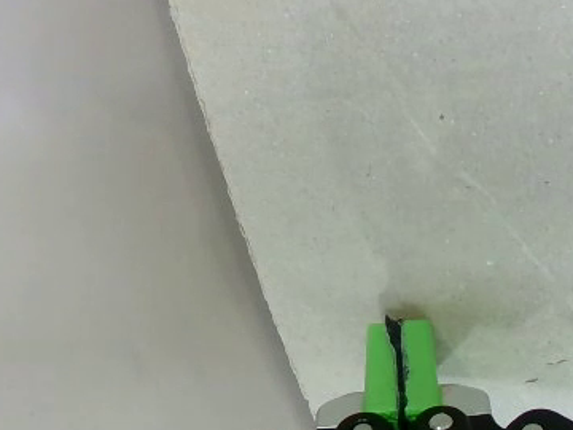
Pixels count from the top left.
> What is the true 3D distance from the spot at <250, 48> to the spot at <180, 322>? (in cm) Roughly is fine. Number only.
13
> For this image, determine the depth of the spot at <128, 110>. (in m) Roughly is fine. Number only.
0.20
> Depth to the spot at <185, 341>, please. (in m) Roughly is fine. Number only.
0.23
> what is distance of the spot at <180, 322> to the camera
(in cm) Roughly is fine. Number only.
23
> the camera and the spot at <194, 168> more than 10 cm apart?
yes
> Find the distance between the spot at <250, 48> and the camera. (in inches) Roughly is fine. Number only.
5
